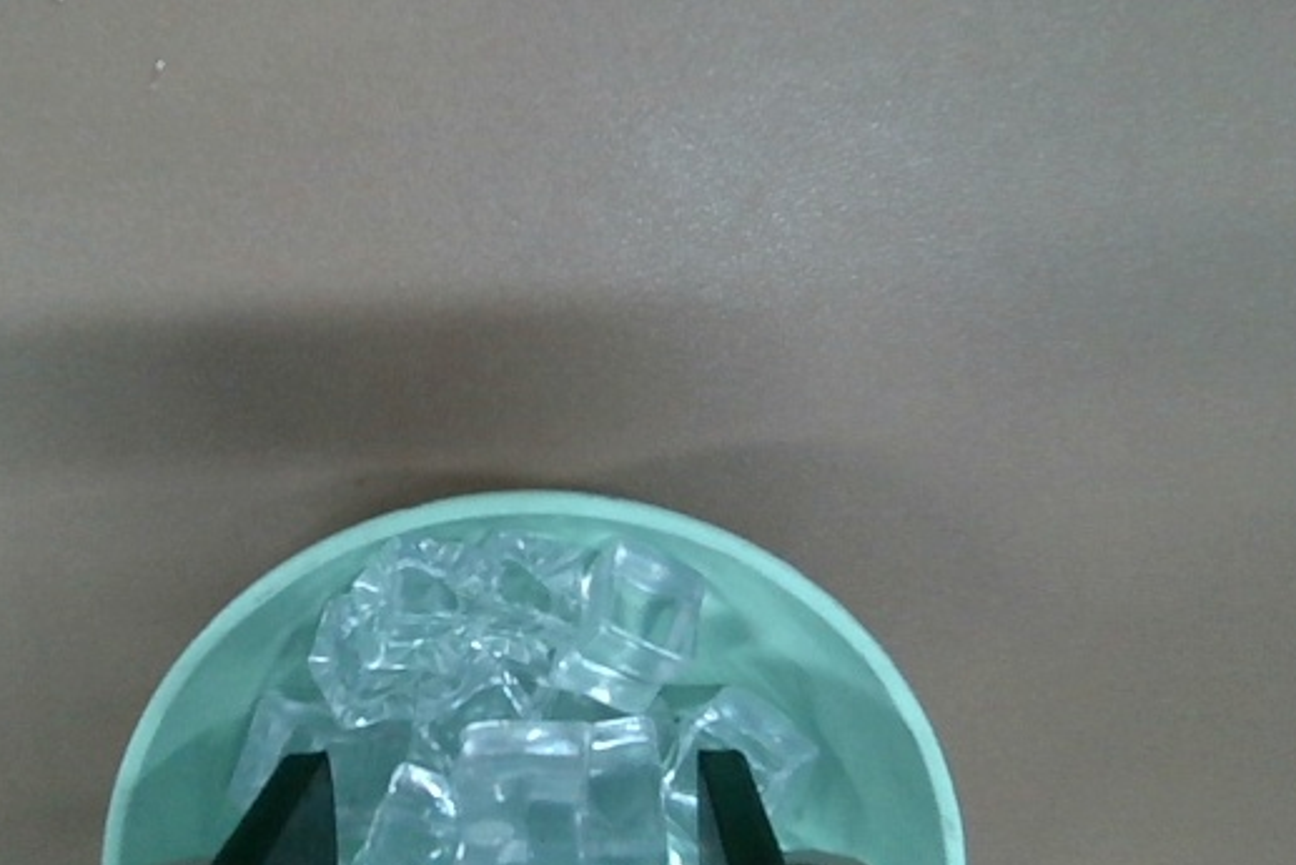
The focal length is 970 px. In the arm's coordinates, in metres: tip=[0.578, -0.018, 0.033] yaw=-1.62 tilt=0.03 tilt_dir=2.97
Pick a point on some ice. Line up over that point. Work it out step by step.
Ice: pixel (630, 650)
Going straight down, the gripper lands at: (518, 749)
Error right in the image ≈ 0.021 m
Error up in the image ≈ 0.018 m
Image right, in the arm's axes = (cos(yaw), sin(yaw)) = (cos(-1.62), sin(-1.62)) = (-0.049, -0.999)
Image up, in the arm's axes = (-sin(yaw), cos(yaw)) = (0.999, -0.049)
Move = error right × image right + error up × image up = 0.021 × (-0.049, -0.999) + 0.018 × (0.999, -0.049) = (0.017, -0.022) m
New position = tip + move = (0.578, -0.018) + (0.017, -0.022) = (0.595, -0.040) m
Length of the move = √(0.017² + (-0.022)²) = 0.028 m
Lined up before moving (within 0.02 m)? 0.028 ≥ 0.02, so no
